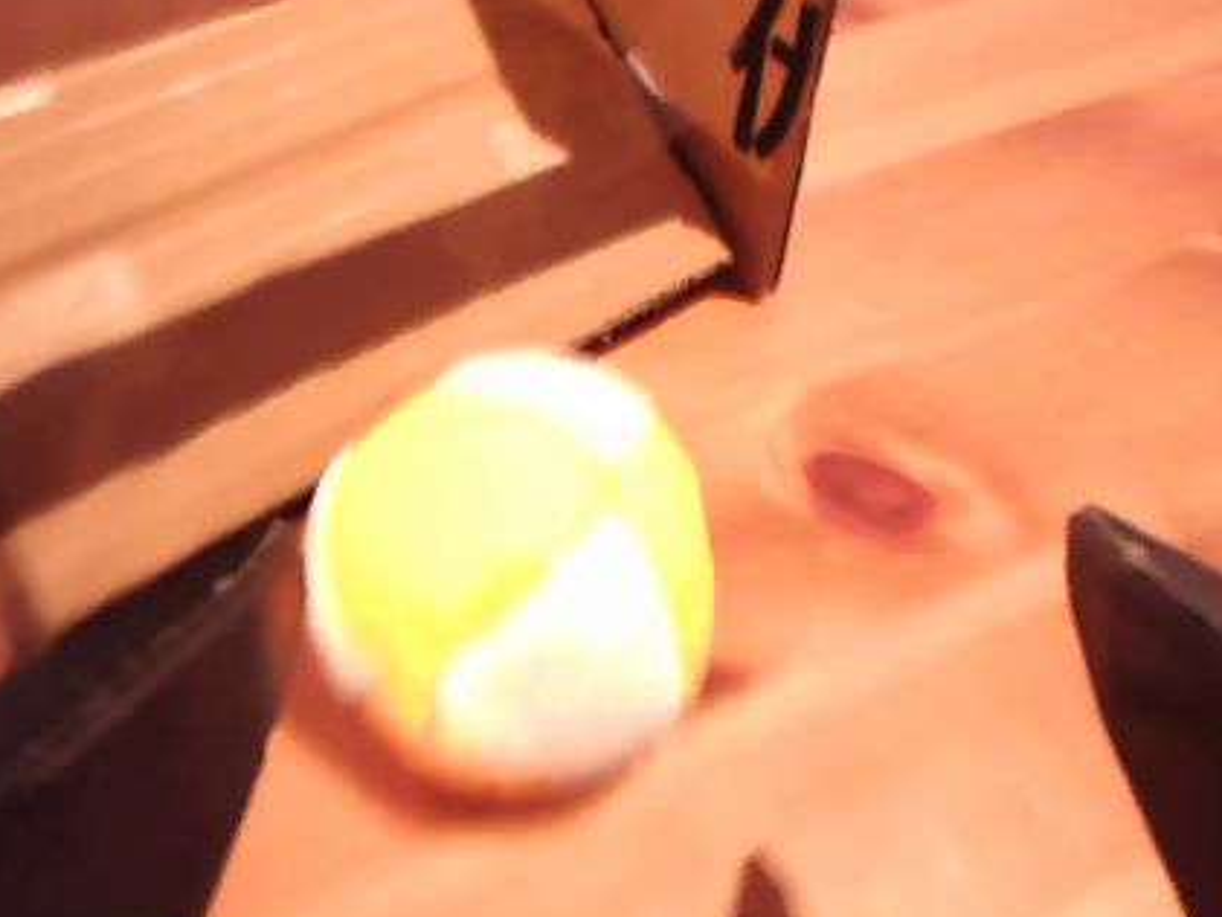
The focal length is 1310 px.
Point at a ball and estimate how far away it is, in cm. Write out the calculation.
Location: (509, 552)
Edges: (397, 411), (638, 752)
Size in the image = √((638 - 397)² + (752 - 411)²) = 418 px
Physical size ≈ 5.5 cm
Distance from the camera = focal length · physical size / size in the image = 1310 · 5.5 / 418 = 17.2 cm
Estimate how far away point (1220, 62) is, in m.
0.311
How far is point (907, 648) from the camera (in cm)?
19.9
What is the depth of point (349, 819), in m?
0.177
